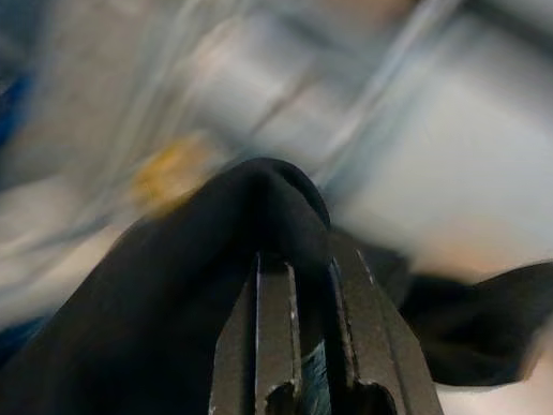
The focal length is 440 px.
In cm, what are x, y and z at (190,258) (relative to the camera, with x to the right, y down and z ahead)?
(-2.0, 1.2, 9.9)

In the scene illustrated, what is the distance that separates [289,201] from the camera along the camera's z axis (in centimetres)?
9.2

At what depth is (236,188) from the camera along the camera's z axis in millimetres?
100

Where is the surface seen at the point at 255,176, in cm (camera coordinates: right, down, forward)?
(-0.5, -0.7, 9.8)

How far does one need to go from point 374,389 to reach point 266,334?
1.8cm

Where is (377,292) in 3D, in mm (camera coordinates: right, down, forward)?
(19, 16, 81)

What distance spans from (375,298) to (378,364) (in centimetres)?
1.4

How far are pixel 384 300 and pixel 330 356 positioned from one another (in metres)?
0.015

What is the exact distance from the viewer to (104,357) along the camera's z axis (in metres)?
0.092

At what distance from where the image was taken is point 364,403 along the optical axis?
2.55 inches

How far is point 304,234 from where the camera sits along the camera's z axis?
0.086 m

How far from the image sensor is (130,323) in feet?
0.309

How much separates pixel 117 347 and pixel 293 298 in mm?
42

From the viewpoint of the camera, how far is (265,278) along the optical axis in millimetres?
82

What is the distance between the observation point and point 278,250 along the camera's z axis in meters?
0.088

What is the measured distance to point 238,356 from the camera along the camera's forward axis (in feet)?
0.226

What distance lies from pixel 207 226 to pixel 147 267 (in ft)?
0.055
